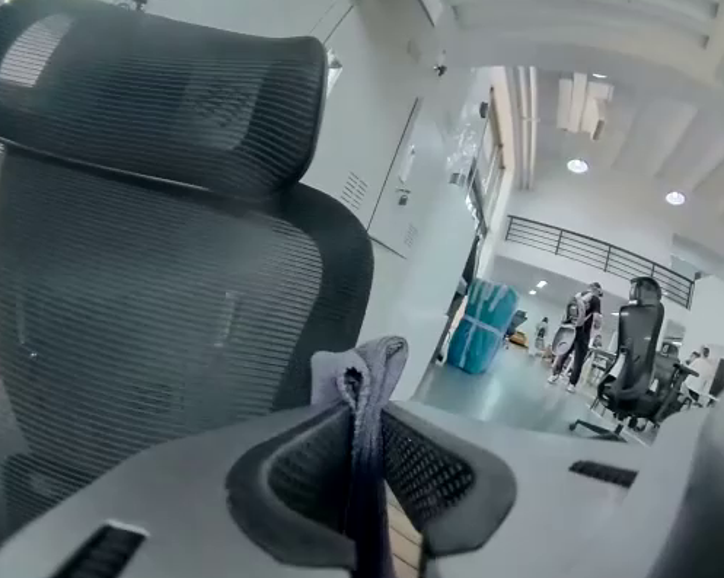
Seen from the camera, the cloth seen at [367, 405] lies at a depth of 9.2 centimetres.
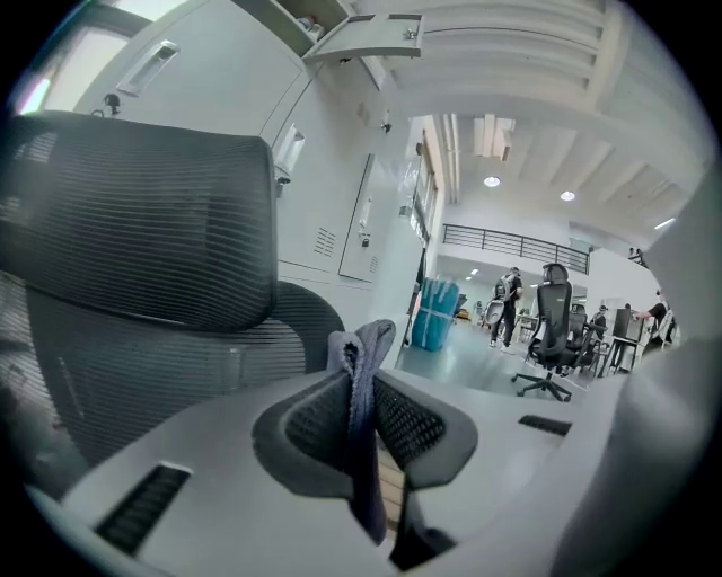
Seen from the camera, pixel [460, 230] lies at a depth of 603.3 centimetres.
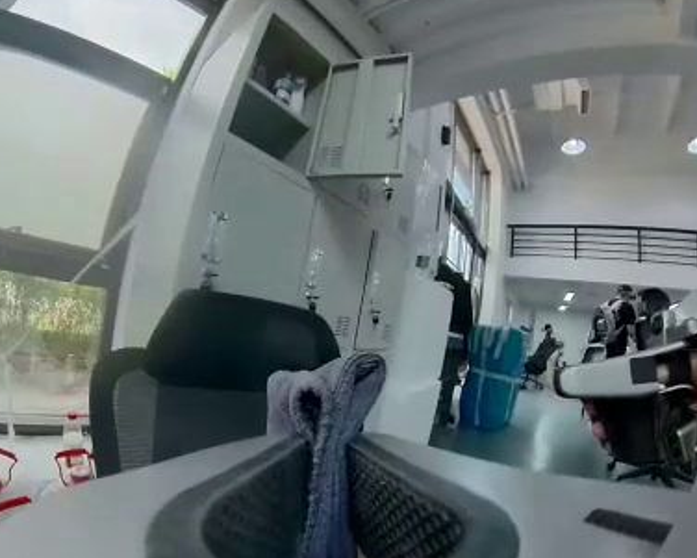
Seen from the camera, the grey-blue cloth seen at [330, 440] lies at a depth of 8.9 centimetres.
